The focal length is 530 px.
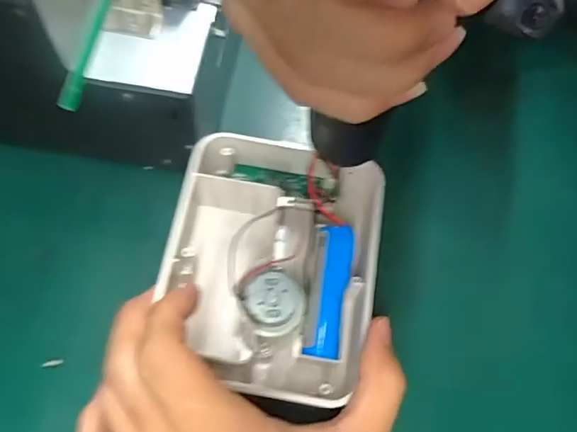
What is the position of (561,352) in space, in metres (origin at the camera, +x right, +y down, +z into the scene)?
(0.167, 0.084, 0.326)

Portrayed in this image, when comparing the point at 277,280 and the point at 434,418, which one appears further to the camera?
the point at 434,418

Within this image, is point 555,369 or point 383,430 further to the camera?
point 555,369

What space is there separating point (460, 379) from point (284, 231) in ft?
0.50

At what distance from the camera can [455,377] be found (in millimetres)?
337

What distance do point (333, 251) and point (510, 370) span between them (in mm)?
151

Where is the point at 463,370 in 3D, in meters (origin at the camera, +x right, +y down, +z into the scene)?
(0.111, 0.098, 0.337)

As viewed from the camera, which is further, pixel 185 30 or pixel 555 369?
pixel 555 369

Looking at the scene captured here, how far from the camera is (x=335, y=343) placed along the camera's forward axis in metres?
0.25

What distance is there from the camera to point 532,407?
320 mm

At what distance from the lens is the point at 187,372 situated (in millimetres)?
194

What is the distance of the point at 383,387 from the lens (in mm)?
223

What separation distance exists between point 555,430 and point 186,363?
23.7cm

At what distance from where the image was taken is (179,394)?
193 millimetres

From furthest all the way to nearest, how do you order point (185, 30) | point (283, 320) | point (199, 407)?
point (185, 30) → point (283, 320) → point (199, 407)

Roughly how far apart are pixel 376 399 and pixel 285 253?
3.76 inches

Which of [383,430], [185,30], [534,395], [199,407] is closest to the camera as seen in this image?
[199,407]

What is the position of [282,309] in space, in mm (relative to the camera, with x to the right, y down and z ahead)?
(-3, 43, 247)

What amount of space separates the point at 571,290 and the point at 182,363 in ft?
0.83

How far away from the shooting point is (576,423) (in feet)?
1.01

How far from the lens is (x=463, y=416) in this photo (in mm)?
326

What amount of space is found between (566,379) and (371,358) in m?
0.17

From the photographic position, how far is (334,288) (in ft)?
0.87
